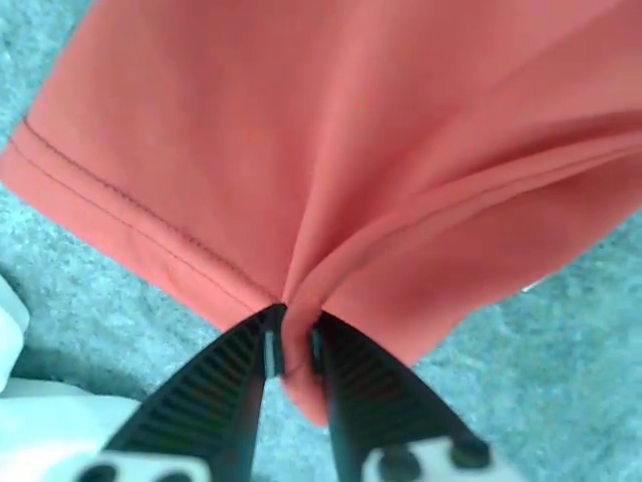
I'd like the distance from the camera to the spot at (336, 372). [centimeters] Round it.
10 centimeters.
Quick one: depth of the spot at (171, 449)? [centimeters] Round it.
8 centimeters.
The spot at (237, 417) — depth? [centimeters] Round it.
9 centimeters.
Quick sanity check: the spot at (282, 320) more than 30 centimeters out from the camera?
No.
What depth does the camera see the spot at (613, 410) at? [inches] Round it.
8 inches.
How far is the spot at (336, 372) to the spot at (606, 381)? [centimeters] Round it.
15 centimeters.
